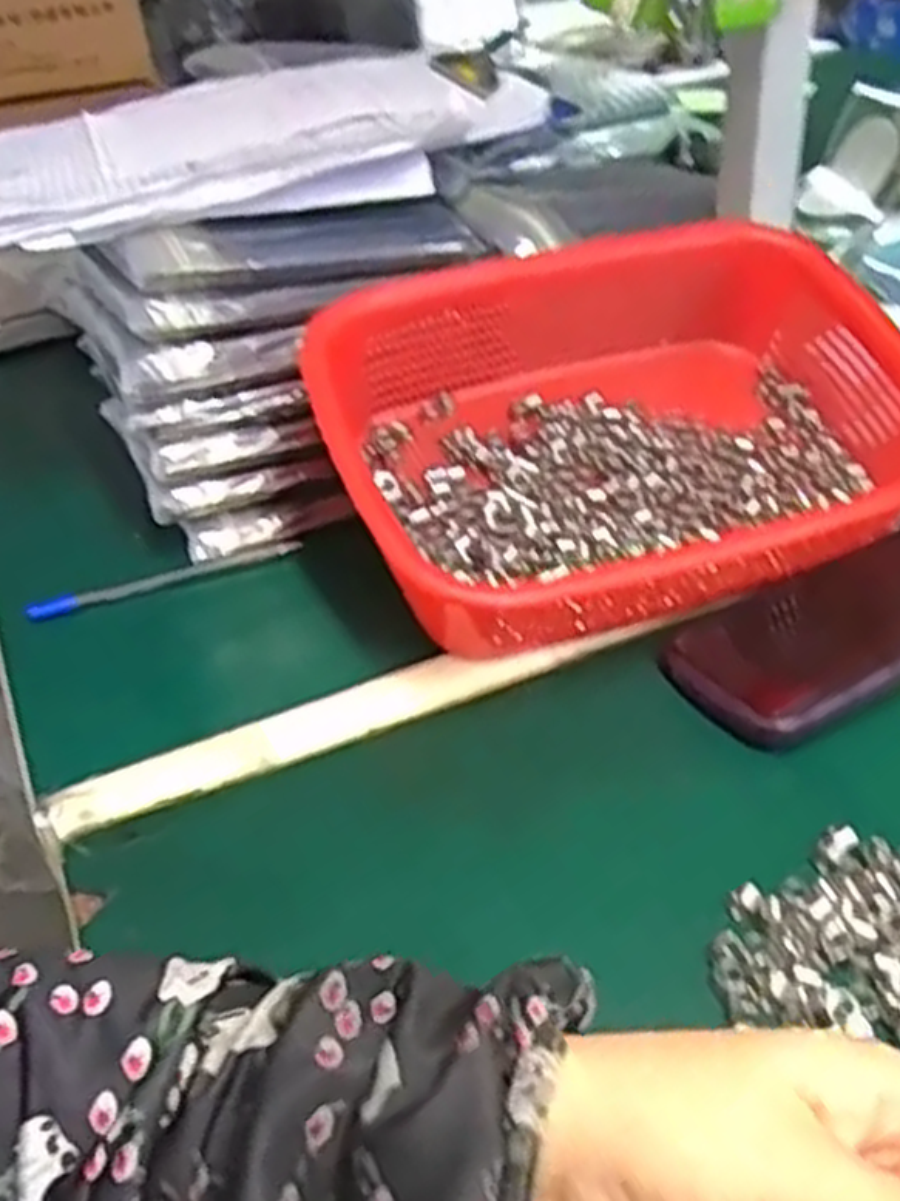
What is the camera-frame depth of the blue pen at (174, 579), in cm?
60.0
